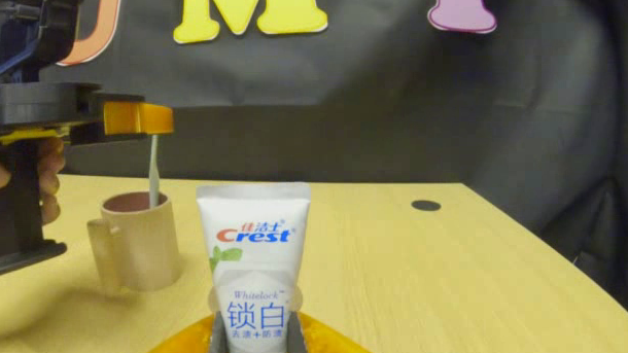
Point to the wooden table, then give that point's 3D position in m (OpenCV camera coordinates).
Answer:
(477, 285), at (0.186, 0.135, 0.314)

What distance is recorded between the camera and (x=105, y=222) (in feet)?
0.813

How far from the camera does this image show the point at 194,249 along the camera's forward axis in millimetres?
390

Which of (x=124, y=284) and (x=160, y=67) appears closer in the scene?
(x=124, y=284)

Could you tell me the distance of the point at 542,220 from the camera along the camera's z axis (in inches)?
25.10

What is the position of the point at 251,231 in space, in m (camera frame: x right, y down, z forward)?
(-0.021, 0.021, 0.108)

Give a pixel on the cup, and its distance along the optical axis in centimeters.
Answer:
[138, 244], 27.4 centimeters

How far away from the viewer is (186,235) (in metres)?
0.426

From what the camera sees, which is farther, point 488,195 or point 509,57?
point 488,195

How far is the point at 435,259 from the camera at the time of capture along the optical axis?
37.5 cm

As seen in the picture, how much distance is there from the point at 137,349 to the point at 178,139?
56.4 cm

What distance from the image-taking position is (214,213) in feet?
0.347

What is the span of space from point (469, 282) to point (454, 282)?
0.75 inches

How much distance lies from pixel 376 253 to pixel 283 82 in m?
0.435

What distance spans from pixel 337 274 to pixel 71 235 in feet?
1.280

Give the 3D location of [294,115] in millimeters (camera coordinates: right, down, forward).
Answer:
(-37, -140, 661)

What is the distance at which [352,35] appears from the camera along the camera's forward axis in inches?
24.20

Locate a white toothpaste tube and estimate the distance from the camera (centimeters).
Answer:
(253, 244), 10.9 centimeters

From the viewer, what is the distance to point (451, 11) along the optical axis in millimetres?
553

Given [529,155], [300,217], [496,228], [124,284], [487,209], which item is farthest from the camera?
[529,155]

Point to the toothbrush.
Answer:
(153, 176)
